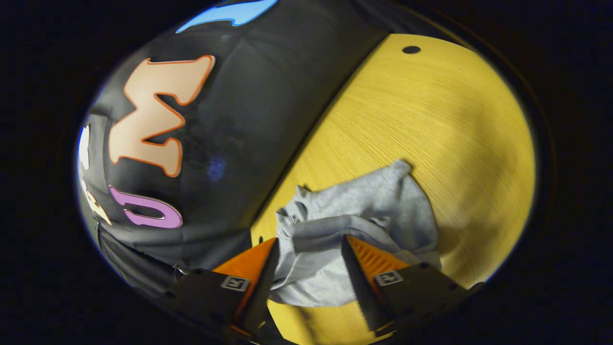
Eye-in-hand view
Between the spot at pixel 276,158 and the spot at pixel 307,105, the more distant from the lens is the spot at pixel 276,158.
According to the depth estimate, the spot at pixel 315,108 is 0.352 metres from the camera.
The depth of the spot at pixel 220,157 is 0.342 metres.
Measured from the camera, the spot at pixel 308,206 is 0.309 metres away.
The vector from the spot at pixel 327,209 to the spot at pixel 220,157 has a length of 0.294 metres.
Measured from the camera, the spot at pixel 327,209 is 0.265 metres away.
